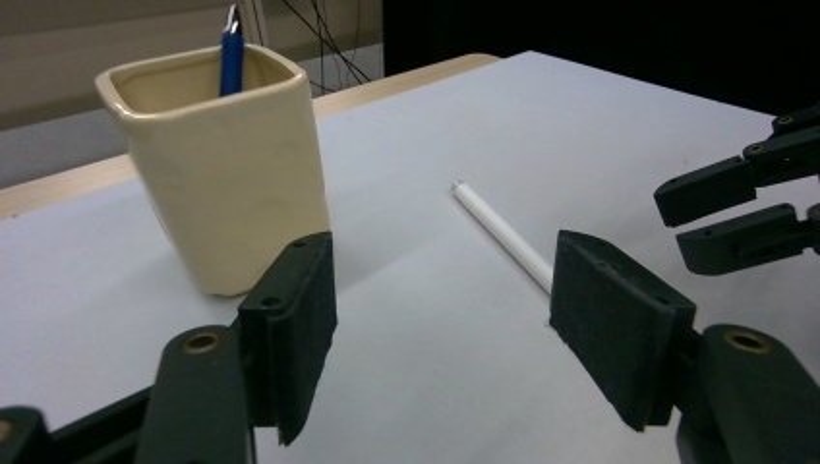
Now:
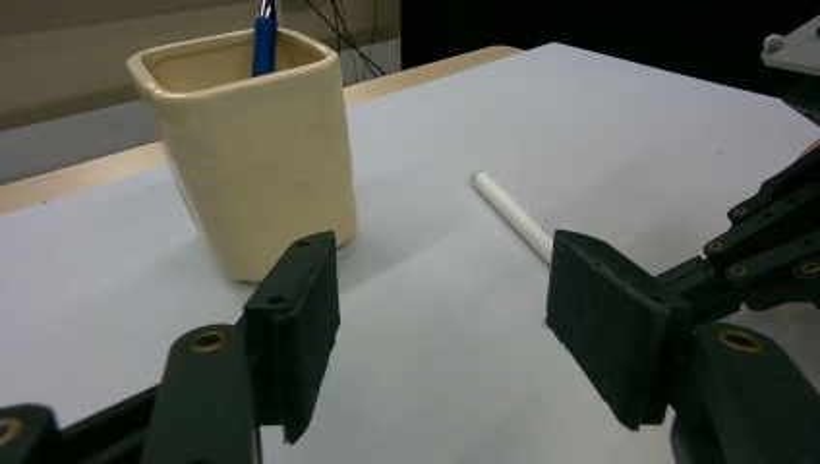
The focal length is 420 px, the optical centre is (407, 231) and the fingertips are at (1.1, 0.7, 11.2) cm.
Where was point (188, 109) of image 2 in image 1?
[156, 130]
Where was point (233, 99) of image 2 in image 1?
[201, 119]
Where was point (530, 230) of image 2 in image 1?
[512, 241]
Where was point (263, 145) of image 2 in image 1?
[232, 164]
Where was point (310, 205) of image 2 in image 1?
[281, 220]
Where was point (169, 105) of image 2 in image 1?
[136, 126]
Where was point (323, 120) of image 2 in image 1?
[293, 138]
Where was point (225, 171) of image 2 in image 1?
[194, 189]
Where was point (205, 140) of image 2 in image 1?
[174, 160]
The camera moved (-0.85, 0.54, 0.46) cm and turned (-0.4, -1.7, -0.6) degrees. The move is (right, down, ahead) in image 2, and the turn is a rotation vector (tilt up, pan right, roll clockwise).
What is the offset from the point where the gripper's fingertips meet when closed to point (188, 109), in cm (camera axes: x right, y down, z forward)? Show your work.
Same point in image 1: (156, 130)
Lens distortion: small
Corrected for the turn = (156, 130) rotated by (0.4, 1.7, 0.6) degrees = (173, 126)
Parallax in y = 126 − 109 = 17 px
Pixels from centre = 126 − 231 = -105 px
Depth = (focal length × move down − pixels from centre × move ahead) / parallax = (420 × 0.54 − (-105) × 0.46) / 17 = (226.8 − (-48.3)) / 17 = 275.1 / 17 = 16.2 cm
Right of the camera = (x − centre x) × depth / focal length = (188 − 407) × 16.2 / 420 = -8.4 cm
Down from the camera = (y − centre y) × depth / focal length = (109 − 231) × 16.2 / 420 = -4.7 cm
Offset = (right, down, depth) − fingertips = (-8.4, -4.7, 16.2) − (1.1, 0.7, 11.2) = (-9.5, -5.4, 5.0) cm
Between the fingers? no
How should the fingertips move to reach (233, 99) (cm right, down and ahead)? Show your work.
Same point in image 1: (201, 119)
Lens distortion: small
Corrected for the turn = (201, 119) rotated by (0.4, 1.7, 0.6) degrees = (217, 115)
Parallax in x = 217 − 233 = -16 px
Pixels from centre = 217 − 407 = -190 px
Depth = (focal length × move right − pixels from centre × move ahead) / parallax = (420 × (-0.85) − (-190) × 0.46) / (-16) = (-357 − (-87.4)) / (-16) = -269.6 / (-16) = 16.9 cm
Right of the camera = (x − centre x) × depth / focal length = (233 − 407) × 16.9 / 420 = -7.0 cm
Down from the camera = (y − centre y) × depth / focal length = (99 − 231) × 16.9 / 420 = -5.3 cm
Offset = (right, down, depth) − fingertips = (-7.0, -5.3, 16.9) − (1.1, 0.7, 11.2) = (-8.1, -6.0, 5.7) cm
Between the fingers? no
